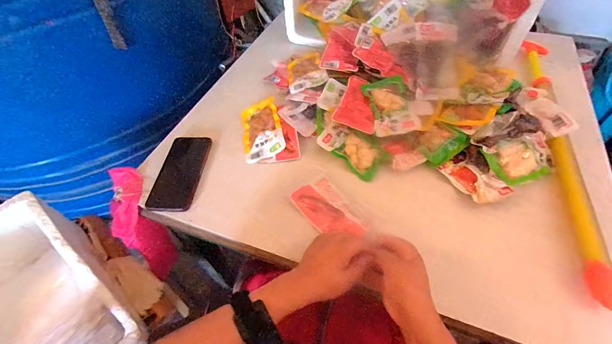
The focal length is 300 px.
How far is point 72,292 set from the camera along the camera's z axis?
49.5cm

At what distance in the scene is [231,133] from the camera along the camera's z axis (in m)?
0.605

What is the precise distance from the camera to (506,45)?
0.581m

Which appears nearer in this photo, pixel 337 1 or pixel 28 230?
pixel 28 230

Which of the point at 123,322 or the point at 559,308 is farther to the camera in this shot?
the point at 123,322

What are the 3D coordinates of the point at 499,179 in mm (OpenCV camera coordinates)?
(310, 12, 474)

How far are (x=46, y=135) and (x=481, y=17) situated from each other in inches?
40.95

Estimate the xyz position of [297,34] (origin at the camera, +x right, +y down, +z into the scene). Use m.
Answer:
(-0.023, -0.352, 0.757)

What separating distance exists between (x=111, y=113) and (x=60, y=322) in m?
0.560

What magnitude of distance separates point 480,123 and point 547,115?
0.384 feet

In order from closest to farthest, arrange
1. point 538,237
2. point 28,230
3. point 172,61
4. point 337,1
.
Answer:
point 538,237 → point 28,230 → point 337,1 → point 172,61

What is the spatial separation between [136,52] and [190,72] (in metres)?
0.187

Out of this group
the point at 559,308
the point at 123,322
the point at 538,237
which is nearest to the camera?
the point at 559,308

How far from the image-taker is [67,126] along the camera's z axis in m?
0.766

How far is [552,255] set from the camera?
415 mm

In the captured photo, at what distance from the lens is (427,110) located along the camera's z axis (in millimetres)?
550

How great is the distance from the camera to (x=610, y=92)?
83.4cm

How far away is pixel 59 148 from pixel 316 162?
0.725 meters

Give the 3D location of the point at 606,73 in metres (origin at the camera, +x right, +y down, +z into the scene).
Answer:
(0.854, -0.280, 0.840)

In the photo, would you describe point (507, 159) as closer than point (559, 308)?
No

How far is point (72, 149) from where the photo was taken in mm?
828

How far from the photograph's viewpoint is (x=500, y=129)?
1.668ft

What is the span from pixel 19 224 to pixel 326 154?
58.4 cm
